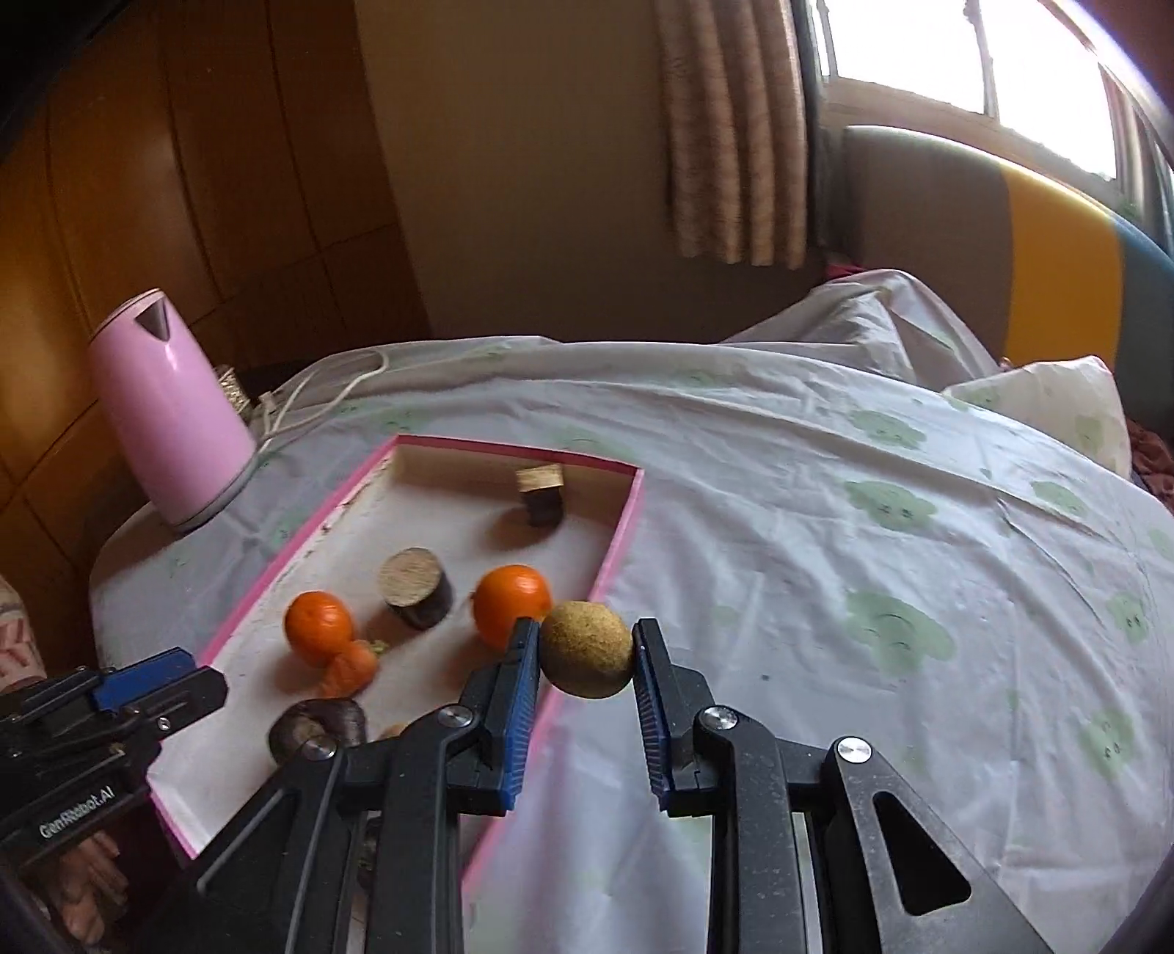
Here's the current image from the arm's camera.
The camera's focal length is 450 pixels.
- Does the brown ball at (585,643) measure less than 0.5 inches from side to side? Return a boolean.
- false
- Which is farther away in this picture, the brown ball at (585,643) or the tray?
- the tray
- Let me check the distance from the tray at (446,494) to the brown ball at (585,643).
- 8.6 inches
